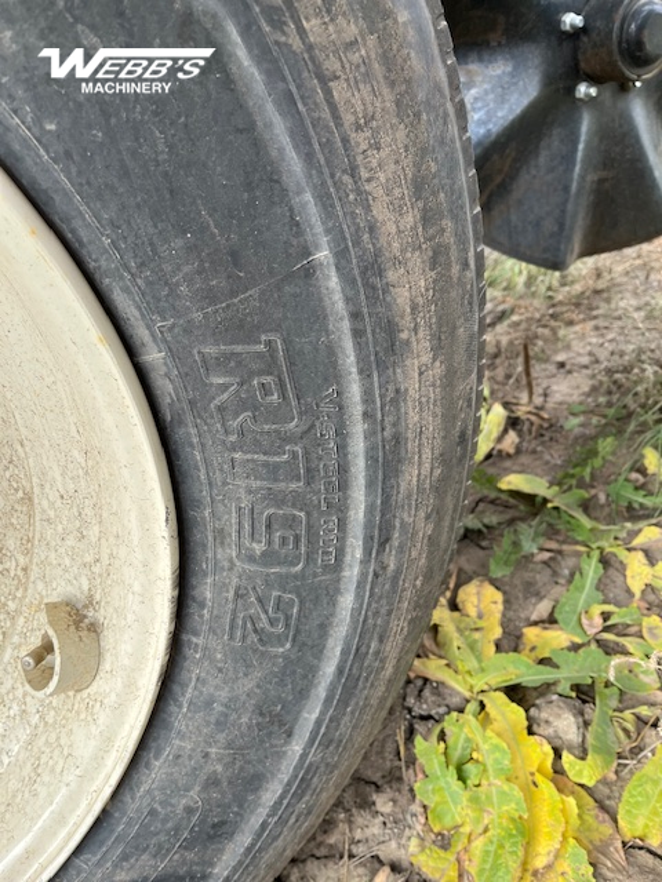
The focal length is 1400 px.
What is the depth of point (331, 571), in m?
1.083
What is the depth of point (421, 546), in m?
1.112
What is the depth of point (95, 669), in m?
1.116
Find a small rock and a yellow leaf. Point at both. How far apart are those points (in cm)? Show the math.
Small rock: pixel (559, 722), depth ≈ 134.4 cm
Yellow leaf: pixel (530, 782), depth ≈ 130.2 cm
Gap across the image ≈ 5.8 cm
Depth gap = 134.4 - 130.2 = 4.2 cm
Distance = sqrt(gap across the image^2 + depth gap^2) = sqrt(5.8^2 + 4.2^2) = 7.2 cm
